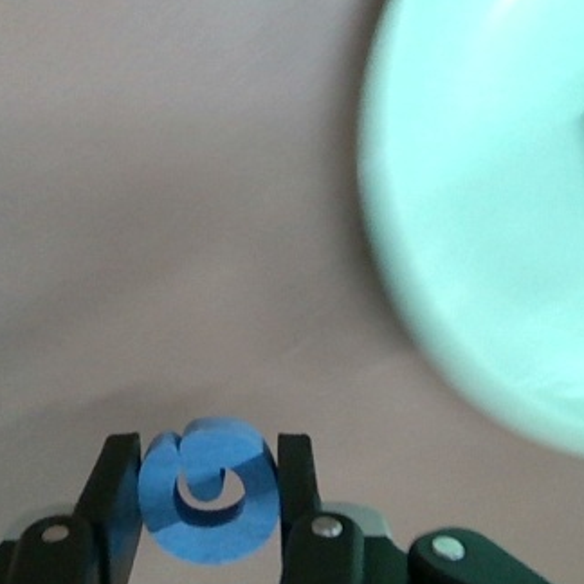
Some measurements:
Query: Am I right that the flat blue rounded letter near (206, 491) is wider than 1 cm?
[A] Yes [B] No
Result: [A] Yes
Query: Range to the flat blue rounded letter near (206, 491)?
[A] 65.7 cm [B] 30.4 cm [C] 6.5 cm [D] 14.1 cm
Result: [D] 14.1 cm
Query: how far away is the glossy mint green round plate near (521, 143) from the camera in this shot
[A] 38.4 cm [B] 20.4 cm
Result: [B] 20.4 cm
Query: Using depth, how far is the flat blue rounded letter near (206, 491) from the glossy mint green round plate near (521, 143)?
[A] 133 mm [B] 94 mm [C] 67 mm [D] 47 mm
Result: [A] 133 mm
